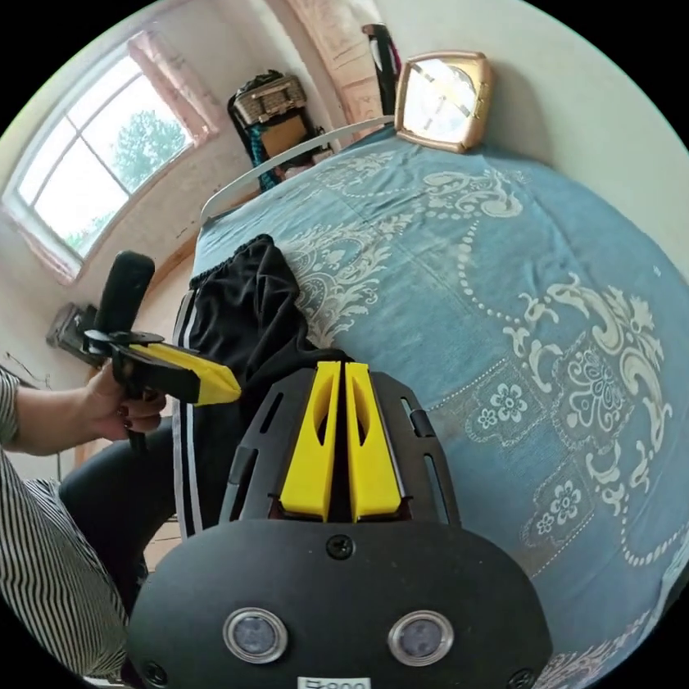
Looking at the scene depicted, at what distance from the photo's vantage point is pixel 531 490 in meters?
0.146

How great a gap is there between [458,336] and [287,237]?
17.79 inches

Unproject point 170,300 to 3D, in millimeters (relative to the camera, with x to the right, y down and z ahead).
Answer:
(-2048, -579, 2273)

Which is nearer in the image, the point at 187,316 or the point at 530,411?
the point at 530,411

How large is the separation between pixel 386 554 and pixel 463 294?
31.2 cm

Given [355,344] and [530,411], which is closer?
[530,411]

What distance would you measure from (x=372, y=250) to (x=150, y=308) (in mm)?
3458

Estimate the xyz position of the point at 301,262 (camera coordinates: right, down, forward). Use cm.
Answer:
(-8.3, -16.2, 43.9)

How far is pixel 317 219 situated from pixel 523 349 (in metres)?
0.506

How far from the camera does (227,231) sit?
0.705 metres

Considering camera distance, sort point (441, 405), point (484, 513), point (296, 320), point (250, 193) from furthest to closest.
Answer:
point (250, 193) → point (296, 320) → point (441, 405) → point (484, 513)

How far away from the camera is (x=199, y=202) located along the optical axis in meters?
2.388

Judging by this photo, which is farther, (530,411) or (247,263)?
(247,263)

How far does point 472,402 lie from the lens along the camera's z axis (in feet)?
0.704

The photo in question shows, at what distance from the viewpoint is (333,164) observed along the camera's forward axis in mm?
749

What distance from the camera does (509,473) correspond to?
0.164m

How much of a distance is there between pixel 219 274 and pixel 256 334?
0.644 ft

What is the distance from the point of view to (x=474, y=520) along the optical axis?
153 millimetres

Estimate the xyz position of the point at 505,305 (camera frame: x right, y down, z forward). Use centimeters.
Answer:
(20.7, -5.5, 25.6)

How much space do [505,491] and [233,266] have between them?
0.540 metres

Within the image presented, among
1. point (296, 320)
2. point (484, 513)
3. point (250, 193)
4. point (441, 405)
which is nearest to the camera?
point (484, 513)

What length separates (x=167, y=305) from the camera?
7.376 feet

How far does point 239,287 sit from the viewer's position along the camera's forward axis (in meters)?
0.389
